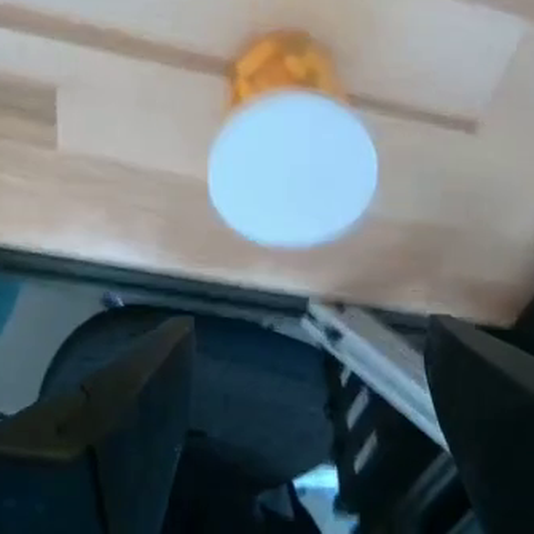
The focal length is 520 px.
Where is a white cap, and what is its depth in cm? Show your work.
Location: (292, 160)
Opposite edges: (209, 169), (376, 169)
Size in pixels = 376 - 209 = 167 px
Real size ~ 4.3 cm
Depth = focal length * real size / size in pixels = 520 * 4.3 / 167 = 13.4 cm
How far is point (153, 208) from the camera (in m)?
0.222
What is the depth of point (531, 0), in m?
0.170
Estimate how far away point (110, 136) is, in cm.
20.0
